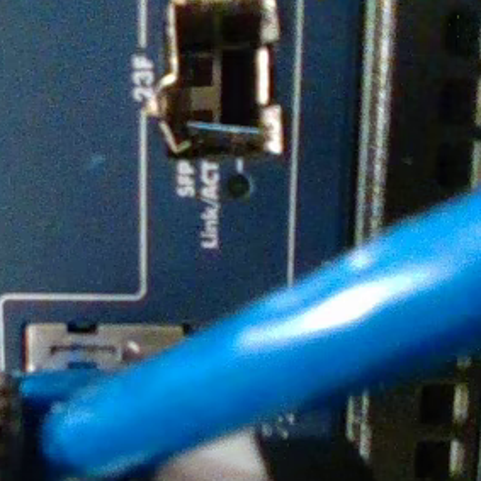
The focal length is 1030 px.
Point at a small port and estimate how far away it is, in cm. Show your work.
Position in the image: (213, 99)
Opposite edges: (166, 72), (271, 70)
Size in the image = sqrt((271 - 166)^2 + (72 - 70)^2) = 105 px
True size: about 1.1 cm
Distance from the camera = focal length * true size / size in the image = 1030 * 1.1 / 105 = 10.8 cm
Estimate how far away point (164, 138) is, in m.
0.110
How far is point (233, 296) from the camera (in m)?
0.113
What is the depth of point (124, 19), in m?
0.107
